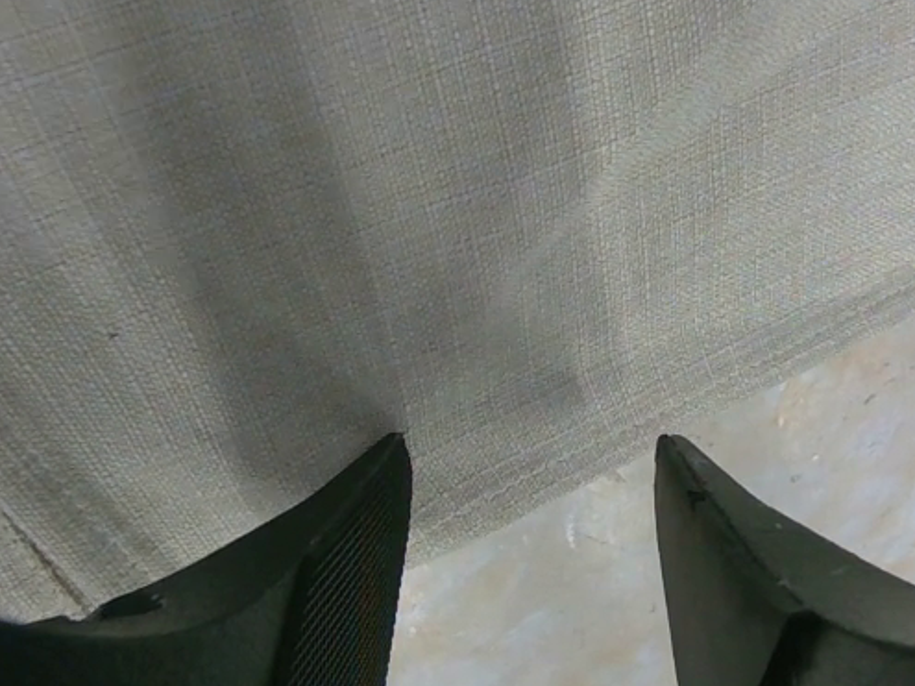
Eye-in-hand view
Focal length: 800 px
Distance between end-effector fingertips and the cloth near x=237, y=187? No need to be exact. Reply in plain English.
The distance from the fingertips to the cloth is 7 cm.
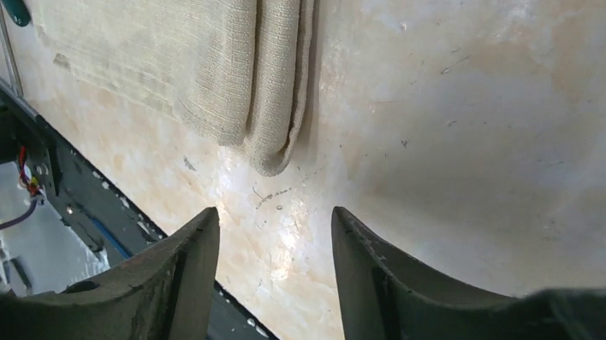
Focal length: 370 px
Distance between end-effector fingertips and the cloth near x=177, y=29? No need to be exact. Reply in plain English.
The distance from the fingertips to the cloth is 11 cm.
